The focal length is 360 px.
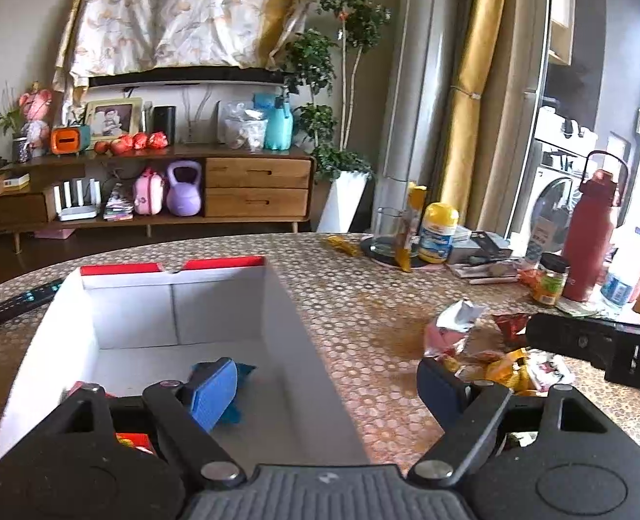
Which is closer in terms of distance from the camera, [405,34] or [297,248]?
[297,248]

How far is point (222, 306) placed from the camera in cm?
38.6

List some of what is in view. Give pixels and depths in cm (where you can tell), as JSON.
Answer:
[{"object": "yellow-capped tub", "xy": [438, 233], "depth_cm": 63.9}, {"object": "red bottle", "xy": [592, 240], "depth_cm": 55.4}, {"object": "jar", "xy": [551, 279], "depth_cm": 54.2}, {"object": "remote control", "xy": [15, 305], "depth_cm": 37.2}, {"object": "glass", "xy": [392, 230]}, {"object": "blue snack packet", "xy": [243, 375]}]

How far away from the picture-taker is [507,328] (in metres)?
0.451

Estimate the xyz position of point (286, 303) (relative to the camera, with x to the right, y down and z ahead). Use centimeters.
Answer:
(-3.0, 3.7, 31.7)

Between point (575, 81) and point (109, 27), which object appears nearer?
point (109, 27)

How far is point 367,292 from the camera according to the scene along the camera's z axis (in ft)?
1.804

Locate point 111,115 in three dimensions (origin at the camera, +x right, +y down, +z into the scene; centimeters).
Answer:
(-110.2, -77.2, 159.1)

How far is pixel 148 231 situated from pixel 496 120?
5.931 feet

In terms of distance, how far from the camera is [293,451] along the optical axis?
27.5cm

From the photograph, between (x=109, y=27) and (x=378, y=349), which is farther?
(x=109, y=27)

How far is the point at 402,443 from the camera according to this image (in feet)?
0.977

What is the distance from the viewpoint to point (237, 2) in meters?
1.419

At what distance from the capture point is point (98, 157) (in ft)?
4.684

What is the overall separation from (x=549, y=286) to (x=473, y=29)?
140.8cm

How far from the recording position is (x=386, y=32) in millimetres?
1626

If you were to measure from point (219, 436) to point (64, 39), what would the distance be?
6.409 feet

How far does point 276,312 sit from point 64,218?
1.709 m
